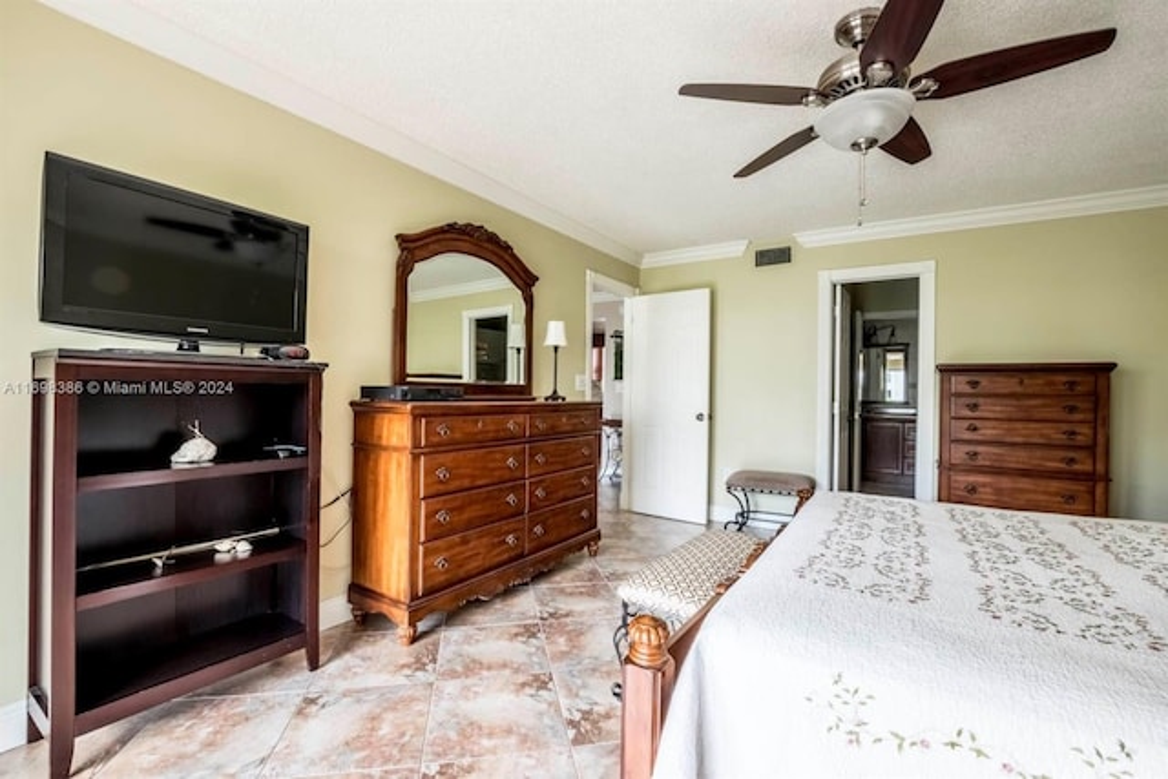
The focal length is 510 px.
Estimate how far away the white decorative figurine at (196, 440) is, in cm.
174.6
